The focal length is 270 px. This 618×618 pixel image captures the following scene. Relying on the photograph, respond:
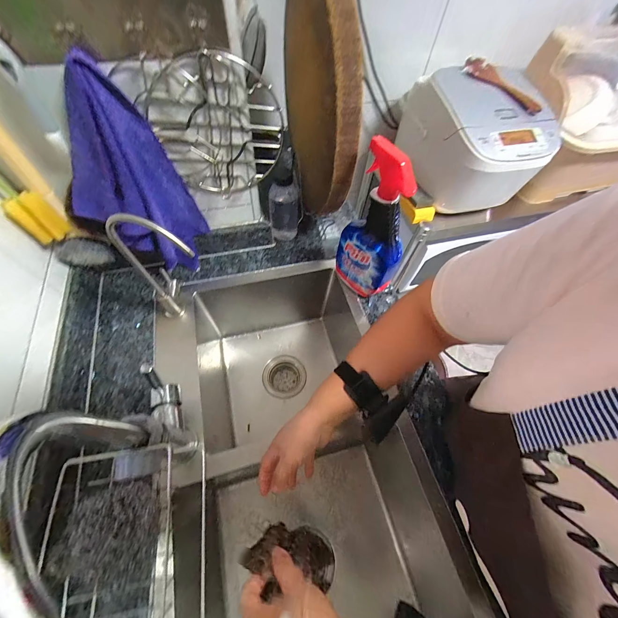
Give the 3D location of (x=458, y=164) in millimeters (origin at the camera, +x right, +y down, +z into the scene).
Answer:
(324, -314, 593)

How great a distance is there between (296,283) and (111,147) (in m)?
0.511

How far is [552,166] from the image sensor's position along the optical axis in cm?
69.0

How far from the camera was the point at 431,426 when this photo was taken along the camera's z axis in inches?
17.93

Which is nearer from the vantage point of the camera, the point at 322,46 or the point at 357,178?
the point at 322,46

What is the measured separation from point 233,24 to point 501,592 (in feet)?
2.259

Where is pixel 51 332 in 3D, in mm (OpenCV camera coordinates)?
(-398, 37, 422)

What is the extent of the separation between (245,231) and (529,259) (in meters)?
0.512

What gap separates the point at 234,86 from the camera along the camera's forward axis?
0.390m

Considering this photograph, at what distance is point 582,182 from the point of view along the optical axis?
0.768 meters

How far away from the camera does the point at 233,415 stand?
2.164 feet

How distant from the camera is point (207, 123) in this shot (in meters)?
0.417

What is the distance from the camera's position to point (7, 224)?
1.307 feet

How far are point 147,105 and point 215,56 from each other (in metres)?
0.112

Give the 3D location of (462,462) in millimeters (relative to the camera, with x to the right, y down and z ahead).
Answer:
(202, 202, 360)

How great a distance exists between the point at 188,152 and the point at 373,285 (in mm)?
398

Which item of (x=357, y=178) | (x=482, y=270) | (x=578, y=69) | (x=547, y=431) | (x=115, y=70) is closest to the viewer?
(x=547, y=431)

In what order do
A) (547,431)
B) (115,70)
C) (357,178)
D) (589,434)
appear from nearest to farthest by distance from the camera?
(589,434), (547,431), (115,70), (357,178)

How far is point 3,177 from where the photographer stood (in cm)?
40.2

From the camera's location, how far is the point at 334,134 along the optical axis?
41.8 centimetres

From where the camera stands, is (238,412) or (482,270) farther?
(238,412)

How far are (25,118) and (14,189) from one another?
12.8cm
